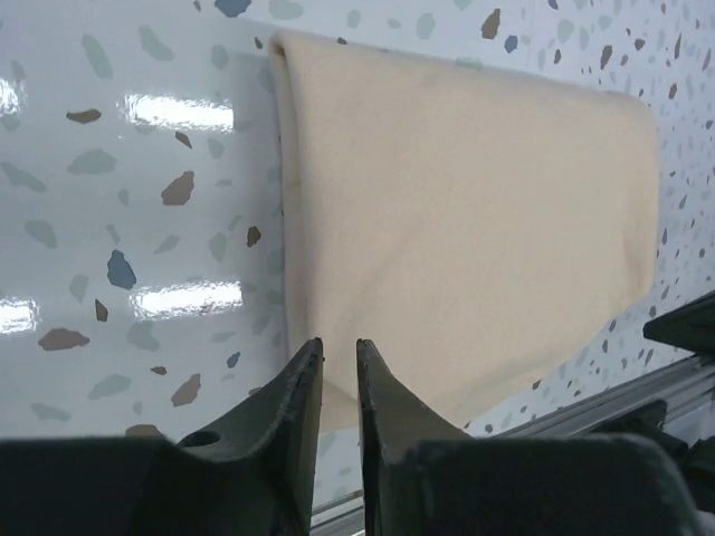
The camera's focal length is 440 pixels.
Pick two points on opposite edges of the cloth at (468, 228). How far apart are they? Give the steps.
Actual size: about 24.9 cm
Edges: (463, 67), (475, 416)
Size in pixels = sqrt((475 - 463)^2 + (416 - 67)^2) = 349 px
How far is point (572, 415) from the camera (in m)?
0.51
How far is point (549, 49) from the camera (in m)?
0.36
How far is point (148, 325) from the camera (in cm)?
24.0
